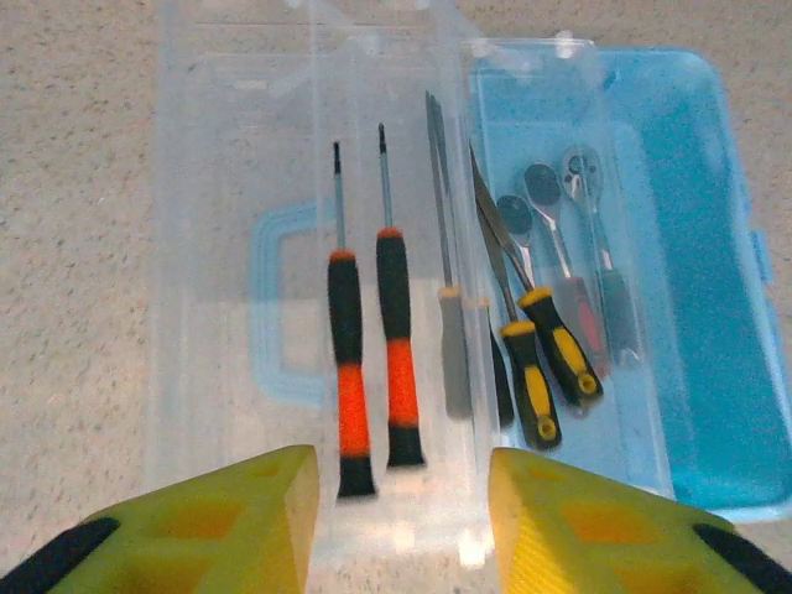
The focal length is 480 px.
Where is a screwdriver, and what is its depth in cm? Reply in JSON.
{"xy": [342, 266], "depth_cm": 19.2}
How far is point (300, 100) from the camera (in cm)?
33.5
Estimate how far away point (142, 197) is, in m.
0.310
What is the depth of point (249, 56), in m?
0.338
